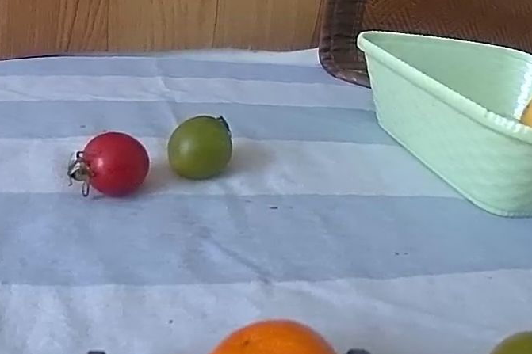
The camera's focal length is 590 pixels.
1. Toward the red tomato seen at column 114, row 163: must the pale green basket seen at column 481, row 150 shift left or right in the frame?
left
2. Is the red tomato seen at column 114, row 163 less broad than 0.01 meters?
no
